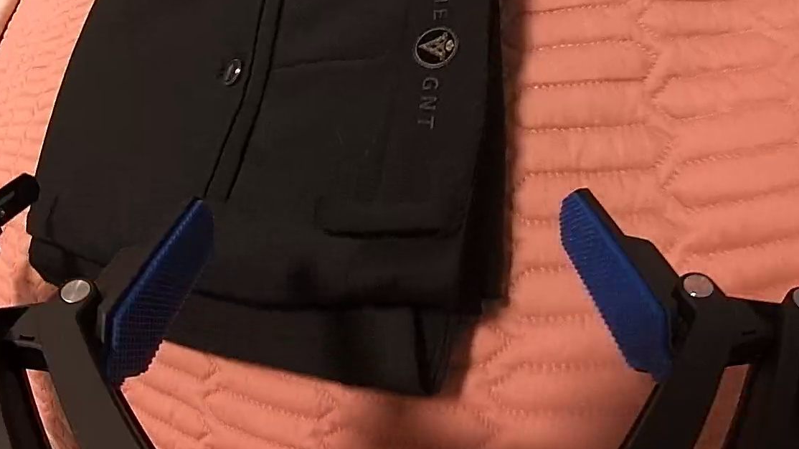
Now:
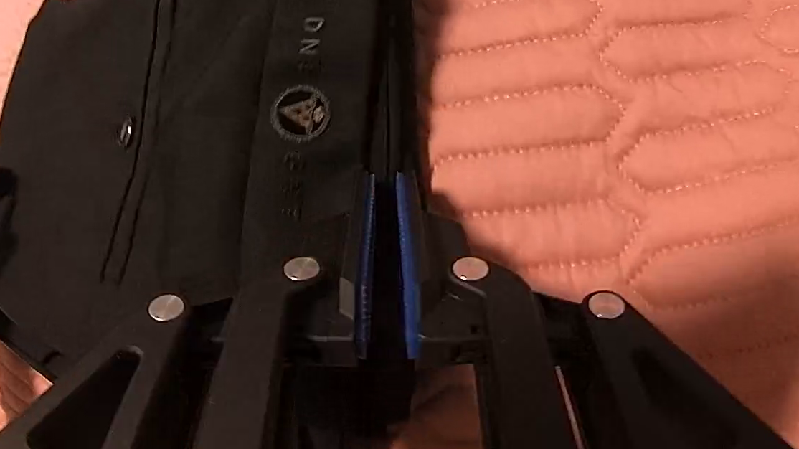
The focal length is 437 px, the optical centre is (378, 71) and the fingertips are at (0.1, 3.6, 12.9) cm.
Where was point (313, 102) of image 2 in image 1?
[445, 37]
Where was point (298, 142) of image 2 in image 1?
[433, 68]
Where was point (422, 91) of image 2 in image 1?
[504, 40]
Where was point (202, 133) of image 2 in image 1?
[326, 68]
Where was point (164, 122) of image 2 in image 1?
[279, 62]
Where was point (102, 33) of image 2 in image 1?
out of view
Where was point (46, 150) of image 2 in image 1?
[130, 92]
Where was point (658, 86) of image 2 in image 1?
[680, 45]
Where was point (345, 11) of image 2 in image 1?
out of view
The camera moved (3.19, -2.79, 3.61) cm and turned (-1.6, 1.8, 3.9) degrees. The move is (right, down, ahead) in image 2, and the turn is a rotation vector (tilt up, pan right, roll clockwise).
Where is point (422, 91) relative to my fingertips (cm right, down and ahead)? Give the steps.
Match in image 1: (504, 40)
Lens distortion: small
Corrected for the turn = (504, 40) rotated by (1.6, -1.8, -3.9) degrees = (487, 20)
Disparity in y = 20 − 91 = -71 px
Pixels from centre = 20 − 71 = -51 px
Depth = (focal length × move down − pixels from centre × move ahead) / disparity = (437 × (-2.79) − (-51) × 3.61) / (-71) = (-1219.23 − (-184.11)) / (-71) = -1035.12 / (-71) = 14.6 cm
Right of the camera = (x − centre x) × depth / focal length = (422 − 378) × 14.6 / 437 = 1.5 cm
Down from the camera = (y − centre y) × depth / focal length = (91 − 71) × 14.6 / 437 = 0.7 cm
From the fingertips = (right, down, depth) − fingertips = (1.5, 0.7, 14.6) − (0.1, 3.6, 12.9) = (1.4, -2.9, 1.7) cm
If I closed now, would that point be between the fingertips? no
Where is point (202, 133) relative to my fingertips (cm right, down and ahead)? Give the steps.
Match in image 1: (326, 68)
Lens distortion: too large to triangulate
Depth by eye ≈ 14.2 cm
Right of the camera ≈ -6.1 cm
Down from the camera ≈ 2.1 cm
From the fingertips = (right, down, depth) − fingertips = (-6.1, 2.1, 14.2) − (0.1, 3.6, 12.9) = (-6.2, -1.5, 1.3) cm
If I closed now, would that point be between the fingertips? no
